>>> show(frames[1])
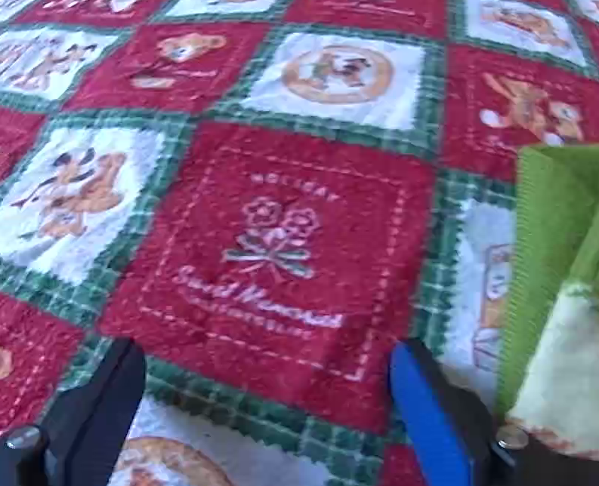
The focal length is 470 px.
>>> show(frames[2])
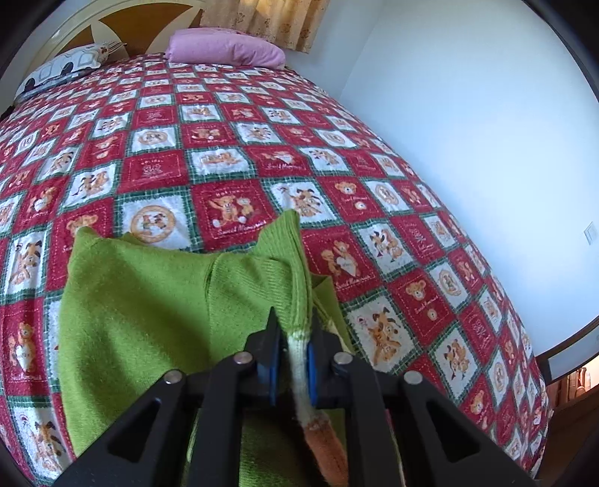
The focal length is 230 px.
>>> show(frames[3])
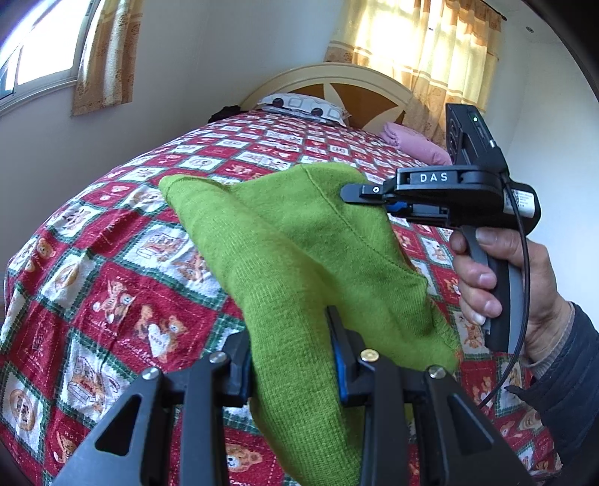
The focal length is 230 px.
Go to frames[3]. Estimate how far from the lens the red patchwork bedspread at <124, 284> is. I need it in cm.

18.7 centimeters

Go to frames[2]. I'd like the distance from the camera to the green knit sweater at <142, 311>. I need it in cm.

13.2 centimeters

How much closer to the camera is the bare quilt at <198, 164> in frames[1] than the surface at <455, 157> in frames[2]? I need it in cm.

83.1 centimeters

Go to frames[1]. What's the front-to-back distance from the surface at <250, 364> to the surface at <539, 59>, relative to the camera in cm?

8.3 centimeters

